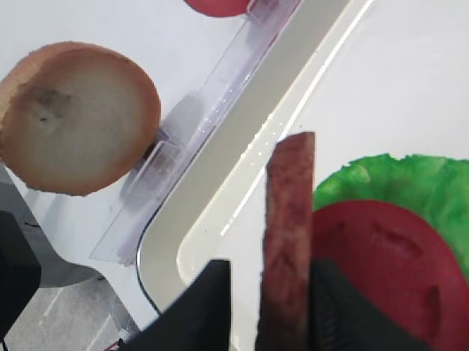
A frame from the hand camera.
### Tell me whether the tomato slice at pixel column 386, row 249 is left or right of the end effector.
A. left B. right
B

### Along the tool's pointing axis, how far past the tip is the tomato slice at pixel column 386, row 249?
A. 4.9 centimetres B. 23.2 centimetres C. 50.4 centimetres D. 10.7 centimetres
A

